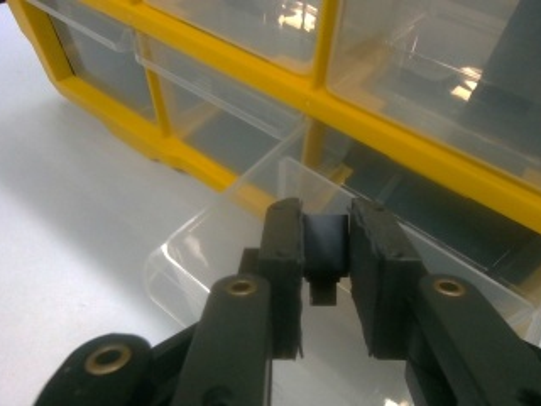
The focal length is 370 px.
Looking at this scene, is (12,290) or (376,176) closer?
(376,176)

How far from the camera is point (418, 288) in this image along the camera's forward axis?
6.9 centimetres

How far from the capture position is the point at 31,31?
0.954 ft

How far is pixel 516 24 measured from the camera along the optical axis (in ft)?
0.350

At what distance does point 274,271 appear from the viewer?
0.073 meters

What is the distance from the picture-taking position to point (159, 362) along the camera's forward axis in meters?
0.062

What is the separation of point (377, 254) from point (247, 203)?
0.295 ft

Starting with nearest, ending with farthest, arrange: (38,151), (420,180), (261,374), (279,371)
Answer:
(261,374) → (420,180) → (279,371) → (38,151)

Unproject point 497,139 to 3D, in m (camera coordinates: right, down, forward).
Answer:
(0.082, -0.023, 0.127)

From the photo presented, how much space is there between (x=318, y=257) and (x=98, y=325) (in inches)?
6.97

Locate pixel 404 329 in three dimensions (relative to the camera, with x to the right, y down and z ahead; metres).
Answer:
(0.027, 0.026, 0.073)

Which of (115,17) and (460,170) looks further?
(115,17)

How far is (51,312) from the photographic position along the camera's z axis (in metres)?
0.221

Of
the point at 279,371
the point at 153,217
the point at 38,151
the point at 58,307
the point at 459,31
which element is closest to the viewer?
the point at 459,31

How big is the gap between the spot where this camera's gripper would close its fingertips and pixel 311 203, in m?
0.058

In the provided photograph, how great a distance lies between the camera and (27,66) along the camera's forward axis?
0.373 m

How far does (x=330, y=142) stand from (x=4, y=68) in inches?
14.16

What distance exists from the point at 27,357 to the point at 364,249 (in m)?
0.209

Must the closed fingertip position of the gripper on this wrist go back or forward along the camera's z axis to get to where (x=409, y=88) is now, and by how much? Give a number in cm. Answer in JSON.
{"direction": "forward", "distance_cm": 2.7}

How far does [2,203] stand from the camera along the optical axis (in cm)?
26.9

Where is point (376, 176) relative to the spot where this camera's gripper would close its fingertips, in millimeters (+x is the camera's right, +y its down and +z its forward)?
(37, -19, 67)

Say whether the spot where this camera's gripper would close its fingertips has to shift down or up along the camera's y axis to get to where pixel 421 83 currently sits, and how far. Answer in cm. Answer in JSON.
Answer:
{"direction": "up", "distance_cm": 5.2}

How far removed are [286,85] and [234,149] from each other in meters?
0.084

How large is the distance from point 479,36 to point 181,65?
0.150 meters

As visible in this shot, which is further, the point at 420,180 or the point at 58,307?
the point at 58,307

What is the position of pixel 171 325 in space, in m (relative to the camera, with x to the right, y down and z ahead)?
(-0.057, 0.072, 0.218)

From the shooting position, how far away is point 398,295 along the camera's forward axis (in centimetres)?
7.2
